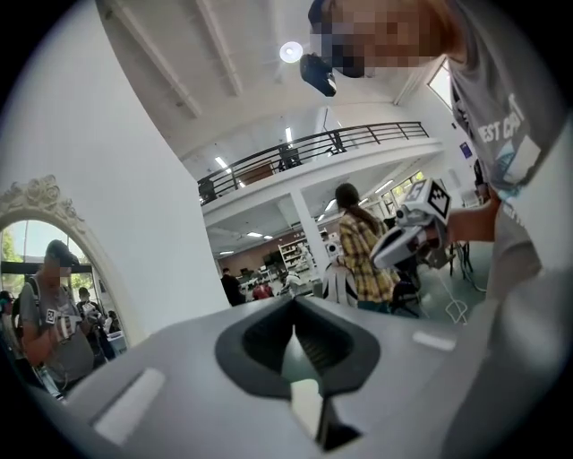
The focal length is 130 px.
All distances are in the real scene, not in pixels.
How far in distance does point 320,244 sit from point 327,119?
3.857 metres

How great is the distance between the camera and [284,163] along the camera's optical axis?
9.305 feet

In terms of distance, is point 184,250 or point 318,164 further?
point 318,164

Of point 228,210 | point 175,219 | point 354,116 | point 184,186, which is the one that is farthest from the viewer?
point 354,116

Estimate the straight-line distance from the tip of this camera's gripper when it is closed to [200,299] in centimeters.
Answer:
74.9

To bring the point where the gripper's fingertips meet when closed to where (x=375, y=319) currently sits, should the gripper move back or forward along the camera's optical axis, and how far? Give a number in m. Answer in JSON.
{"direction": "back", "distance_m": 0.051}

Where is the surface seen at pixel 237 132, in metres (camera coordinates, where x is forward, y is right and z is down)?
(2.952, -1.357, -2.599)

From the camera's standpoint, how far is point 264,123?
9.911 ft

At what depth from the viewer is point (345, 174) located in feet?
8.725

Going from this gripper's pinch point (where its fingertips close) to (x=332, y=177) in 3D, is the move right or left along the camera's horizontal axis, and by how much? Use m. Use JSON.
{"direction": "right", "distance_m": 0.884}

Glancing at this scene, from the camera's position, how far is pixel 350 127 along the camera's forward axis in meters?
2.858

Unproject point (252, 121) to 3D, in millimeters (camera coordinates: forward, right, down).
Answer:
(2809, -927, -2782)

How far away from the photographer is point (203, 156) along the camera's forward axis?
316.5cm

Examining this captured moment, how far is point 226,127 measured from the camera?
8.881 ft

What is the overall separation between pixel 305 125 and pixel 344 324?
16.273 feet

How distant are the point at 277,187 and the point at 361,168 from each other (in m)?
1.923

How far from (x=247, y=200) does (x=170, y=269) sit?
7.196ft

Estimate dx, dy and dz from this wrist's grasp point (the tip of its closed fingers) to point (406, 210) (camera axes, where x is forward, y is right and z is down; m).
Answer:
(0.110, 0.226, -0.096)

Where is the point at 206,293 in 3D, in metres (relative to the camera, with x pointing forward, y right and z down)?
(0.668, -0.477, 0.355)

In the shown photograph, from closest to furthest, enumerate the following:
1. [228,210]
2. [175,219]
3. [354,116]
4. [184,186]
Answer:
[175,219], [184,186], [228,210], [354,116]

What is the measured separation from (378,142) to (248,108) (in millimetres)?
3409

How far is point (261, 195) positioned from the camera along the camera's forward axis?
2525 millimetres

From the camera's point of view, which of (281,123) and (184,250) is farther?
(281,123)

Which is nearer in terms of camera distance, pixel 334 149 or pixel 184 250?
pixel 184 250

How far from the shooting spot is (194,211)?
2.703 ft

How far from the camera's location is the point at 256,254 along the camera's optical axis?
5.149 metres

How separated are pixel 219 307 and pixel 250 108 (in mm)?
4059
